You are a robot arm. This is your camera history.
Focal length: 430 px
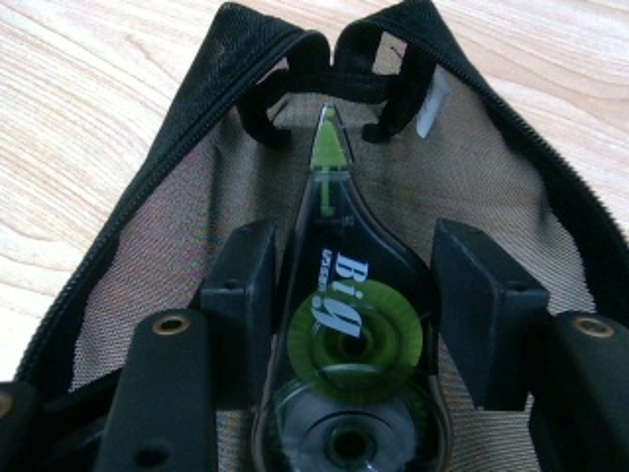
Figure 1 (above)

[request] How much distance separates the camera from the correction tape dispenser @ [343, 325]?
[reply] About 7.7 cm
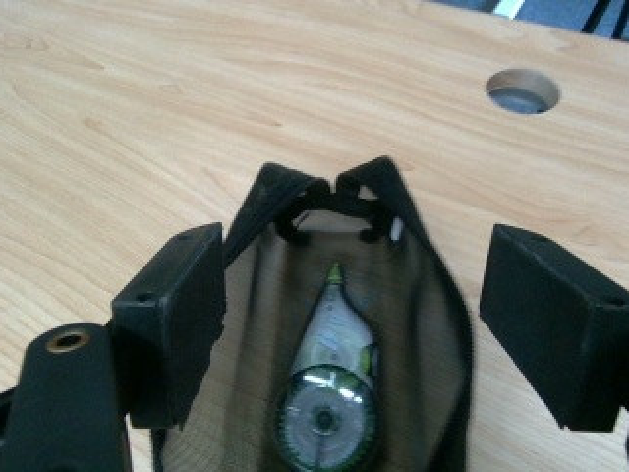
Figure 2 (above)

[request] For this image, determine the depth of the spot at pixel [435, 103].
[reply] About 30.4 cm
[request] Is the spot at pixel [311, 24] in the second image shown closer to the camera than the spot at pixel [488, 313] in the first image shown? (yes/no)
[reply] No
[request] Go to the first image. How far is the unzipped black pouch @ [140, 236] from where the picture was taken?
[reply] About 16.0 cm
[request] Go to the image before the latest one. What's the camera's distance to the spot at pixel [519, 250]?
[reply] About 15.6 cm
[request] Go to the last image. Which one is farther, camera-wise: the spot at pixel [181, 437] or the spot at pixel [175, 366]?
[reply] The spot at pixel [181, 437]
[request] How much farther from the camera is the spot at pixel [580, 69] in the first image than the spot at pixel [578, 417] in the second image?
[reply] 11.2 cm
